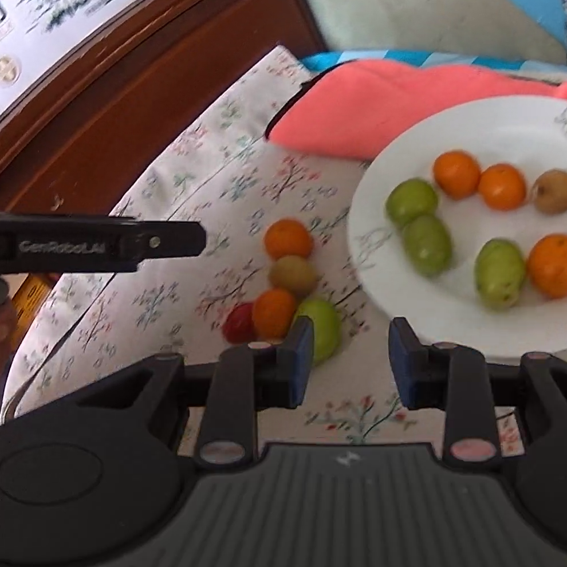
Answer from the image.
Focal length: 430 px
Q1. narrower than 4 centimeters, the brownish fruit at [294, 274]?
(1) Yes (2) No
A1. 1

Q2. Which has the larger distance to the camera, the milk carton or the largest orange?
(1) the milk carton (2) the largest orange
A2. 1

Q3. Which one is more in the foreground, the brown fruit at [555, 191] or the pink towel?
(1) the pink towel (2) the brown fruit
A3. 2

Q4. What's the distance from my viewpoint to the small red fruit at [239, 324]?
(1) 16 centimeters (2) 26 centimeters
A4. 2

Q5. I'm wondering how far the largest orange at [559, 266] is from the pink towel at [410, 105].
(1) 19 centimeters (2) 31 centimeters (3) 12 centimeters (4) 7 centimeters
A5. 1

